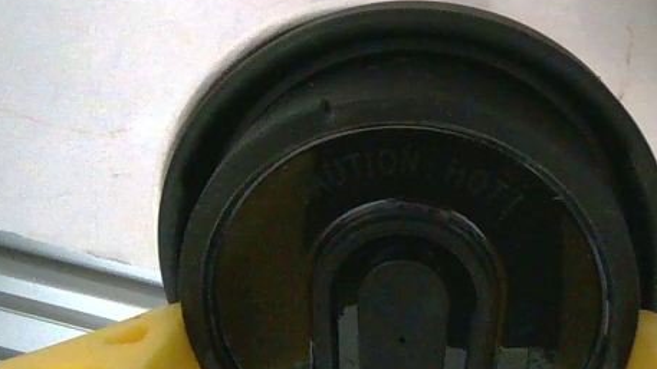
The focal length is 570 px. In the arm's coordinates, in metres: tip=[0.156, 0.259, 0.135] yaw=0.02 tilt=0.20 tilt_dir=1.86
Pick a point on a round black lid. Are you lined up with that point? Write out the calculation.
Round black lid: pixel (406, 226)
Going straight down, the gripper lands at: (410, 341)
Gap right in the image: about 0.000 m
Gap up in the image: about 0.025 m
Image right, in the arm's axes = (cos(yaw), sin(yaw)) = (cos(0.02), sin(0.02)) = (1.000, 0.020)
Image up, in the arm's axes = (-sin(yaw), cos(yaw)) = (-0.020, 1.000)
Move = gap right * image right + gap up * image up = 0.000 * (1.000, 0.020) + 0.025 * (-0.020, 1.000) = (-0.001, 0.025) m
Target = tip + move = (0.156, 0.259) + (-0.001, 0.025) = (0.155, 0.284) m
Length of the move = sqrt((-0.001)^2 + 0.025^2) = 0.025 m
Lined up (within 0.02 m)? 0.025 >= 0.02, so no
